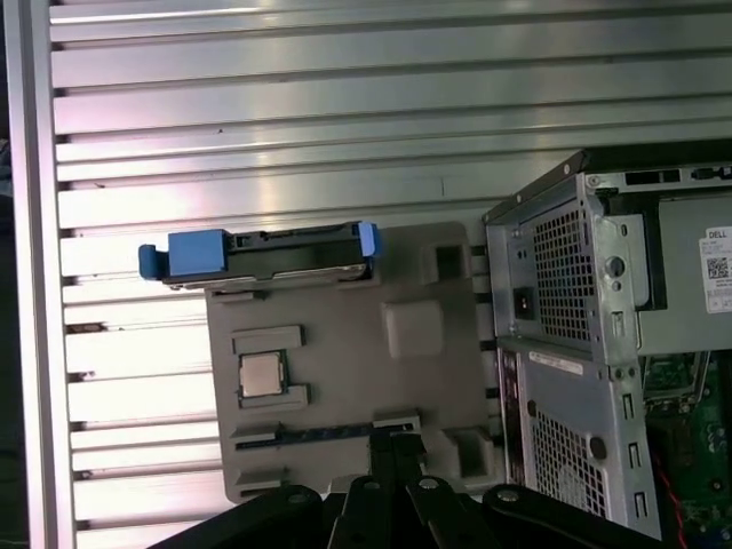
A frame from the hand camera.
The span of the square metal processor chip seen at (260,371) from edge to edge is 3 centimeters.
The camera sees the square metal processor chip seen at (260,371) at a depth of 36 centimeters.
